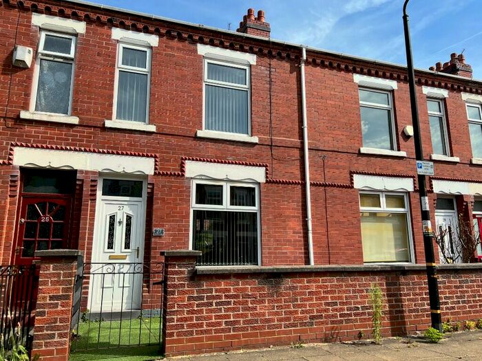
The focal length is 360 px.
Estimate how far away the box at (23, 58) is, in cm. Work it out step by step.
Edge pixels: (22, 45), (22, 68)
Real span ≈ 40.0 cm
Span in pixels = 68 − 45 = 23 px
Depth = focal length × real span / span in pixels = 360 × 40.0 / 23 = 626.1 cm
